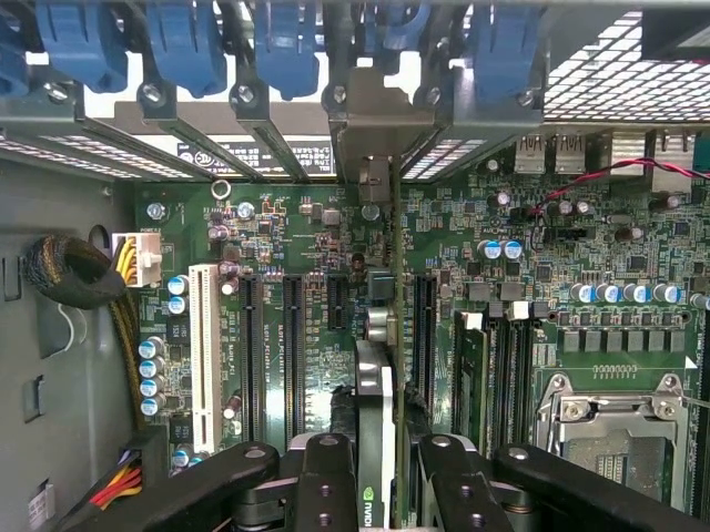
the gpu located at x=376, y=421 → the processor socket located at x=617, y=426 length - 0.152 metres
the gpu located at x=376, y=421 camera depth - 0.126 metres
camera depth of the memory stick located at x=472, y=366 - 0.199 metres
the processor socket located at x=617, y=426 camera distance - 0.211 metres
